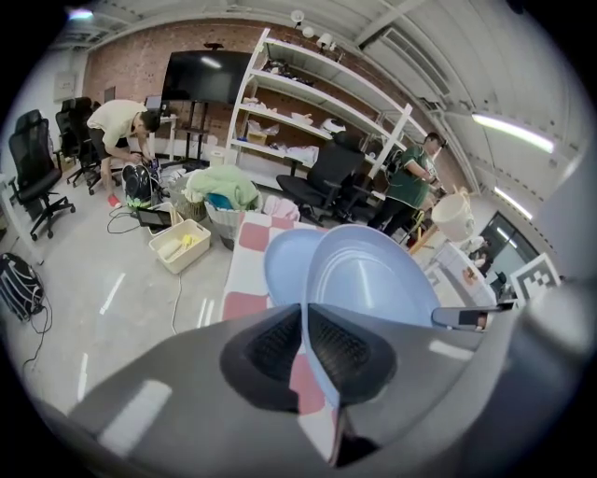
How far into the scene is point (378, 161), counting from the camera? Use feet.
5.5 ft.

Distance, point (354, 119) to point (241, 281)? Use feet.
Estimated: 7.4 ft.

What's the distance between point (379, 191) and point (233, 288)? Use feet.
About 10.4 ft apart.

